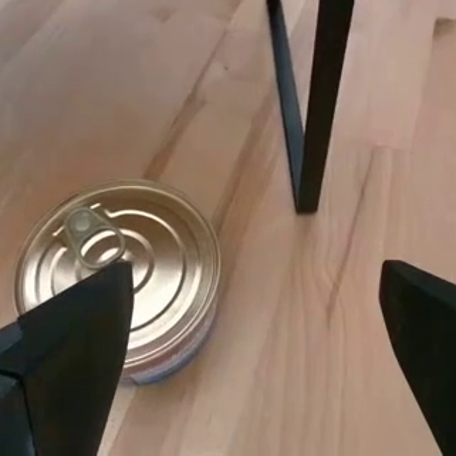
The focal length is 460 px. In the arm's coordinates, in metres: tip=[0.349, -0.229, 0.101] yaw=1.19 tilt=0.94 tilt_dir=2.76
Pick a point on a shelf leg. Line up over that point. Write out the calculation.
Shelf leg: at (324, 87)
Spot straight below the gripper: (234, 392)
Error right in the picture ≈ 0.035 m
Error up in the picture ≈ 0.091 m
Picture right, in the arm's axes = (cos(yaw), sin(yaw)) = (cos(1.19), sin(1.19)) = (0.372, 0.928)
Picture up, in the arm's axes = (-sin(yaw), cos(yaw)) = (-0.928, 0.372)
Move = error right × picture right + error up × picture up = 0.035 × (0.372, 0.928) + 0.091 × (-0.928, 0.372) = (-0.071, 0.066) m
Target = tip + move = (0.349, -0.229) + (-0.071, 0.066) = (0.278, -0.163) m
Distance to move = √((-0.071)² + 0.066²) = 0.097 m
Already lined up (within 0.02 m)? 0.097 ≥ 0.02, so no
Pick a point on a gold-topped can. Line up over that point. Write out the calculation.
Gold-topped can: at (165, 276)
Spot straight below the gripper: (234, 392)
Error right in the picture ≈ -0.029 m
Error up in the picture ≈ 0.039 m
Picture right, in the arm's axes = (cos(yaw), sin(yaw)) = (cos(1.19), sin(1.19)) = (0.372, 0.928)
Picture up, in the arm's axes = (-sin(yaw), cos(yaw)) = (-0.928, 0.372)
Move = error right × picture right + error up × picture up = -0.029 × (0.372, 0.928) + 0.039 × (-0.928, 0.372) = (-0.047, -0.012) m
Target = tip + move = (0.349, -0.229) + (-0.047, -0.012) = (0.302, -0.241) m
Distance to move = √((-0.047)² + (-0.012)²) = 0.049 m
Already lined up (within 0.02 m)? 0.049 ≥ 0.02, so no
